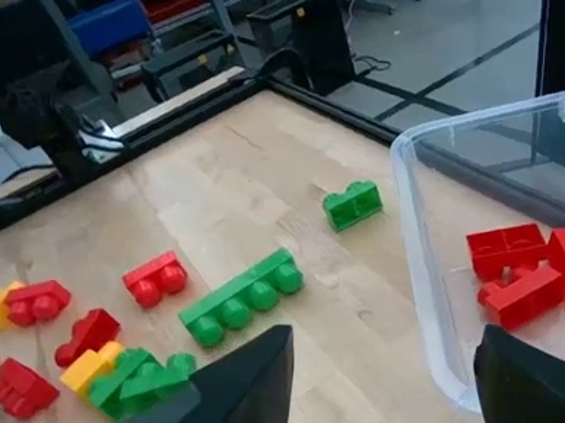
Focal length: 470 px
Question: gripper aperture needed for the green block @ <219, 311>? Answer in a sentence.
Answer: I'd estimate 3.8 centimeters.

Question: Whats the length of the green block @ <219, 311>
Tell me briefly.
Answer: Approximately 12.0 centimeters.

